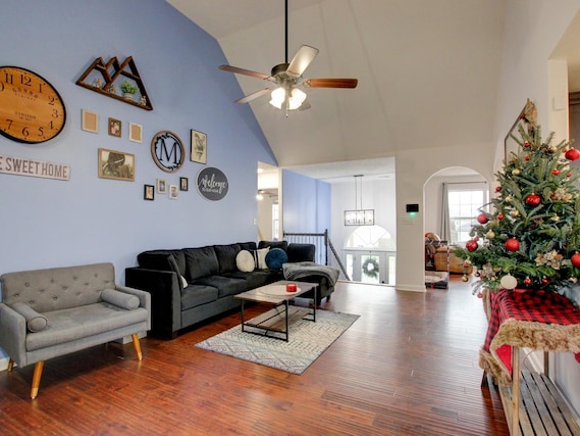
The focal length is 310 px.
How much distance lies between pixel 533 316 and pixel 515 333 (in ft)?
0.83

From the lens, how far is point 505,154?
160 inches

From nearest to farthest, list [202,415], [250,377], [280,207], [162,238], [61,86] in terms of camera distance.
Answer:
1. [202,415]
2. [250,377]
3. [61,86]
4. [162,238]
5. [280,207]

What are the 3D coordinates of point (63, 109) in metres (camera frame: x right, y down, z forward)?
(-2.28, -1.09, 3.11)

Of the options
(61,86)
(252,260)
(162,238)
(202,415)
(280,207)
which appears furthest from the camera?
(280,207)

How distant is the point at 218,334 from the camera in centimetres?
359

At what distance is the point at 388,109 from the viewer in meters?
5.34

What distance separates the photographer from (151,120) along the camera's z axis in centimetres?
408

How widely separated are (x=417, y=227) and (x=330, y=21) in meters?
3.72

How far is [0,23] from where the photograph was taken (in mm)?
2690

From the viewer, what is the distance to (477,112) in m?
5.00

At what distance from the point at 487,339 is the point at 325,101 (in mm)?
4462

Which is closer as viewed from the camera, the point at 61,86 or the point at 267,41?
the point at 61,86

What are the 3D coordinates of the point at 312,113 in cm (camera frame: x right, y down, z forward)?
(41, -192, 577)

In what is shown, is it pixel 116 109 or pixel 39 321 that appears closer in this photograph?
pixel 39 321

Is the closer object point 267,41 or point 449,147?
point 267,41

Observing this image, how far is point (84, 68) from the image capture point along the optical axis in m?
3.29

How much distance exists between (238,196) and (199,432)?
4.19 m

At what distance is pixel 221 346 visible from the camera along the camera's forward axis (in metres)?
3.21

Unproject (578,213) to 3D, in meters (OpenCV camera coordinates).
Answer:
(1.63, -0.02, 1.78)

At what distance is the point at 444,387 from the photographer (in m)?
2.44

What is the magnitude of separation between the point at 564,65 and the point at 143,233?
4432mm

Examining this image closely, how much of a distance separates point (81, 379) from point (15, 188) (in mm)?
1782
